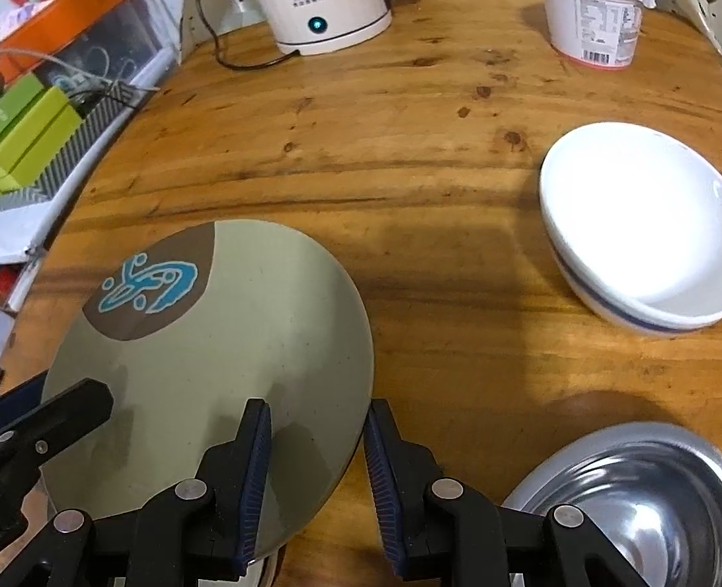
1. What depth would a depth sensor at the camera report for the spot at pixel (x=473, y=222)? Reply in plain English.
It's roughly 23.2 centimeters from the lens.
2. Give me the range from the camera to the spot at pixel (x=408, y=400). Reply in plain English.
18.8 centimeters or so.
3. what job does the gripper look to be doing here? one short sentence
It seems to be gripping or moving a plate, perhaps stacking or unstacking dishes.
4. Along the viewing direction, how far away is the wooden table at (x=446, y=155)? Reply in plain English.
The depth is 26.5 centimeters.
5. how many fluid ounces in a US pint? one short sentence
A US pint is 16 US fluid ounces.
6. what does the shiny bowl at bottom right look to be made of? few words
Shiny metal, probably stainless steel
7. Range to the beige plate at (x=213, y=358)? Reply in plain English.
14.3 centimeters, roughly.
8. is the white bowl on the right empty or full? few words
Empty
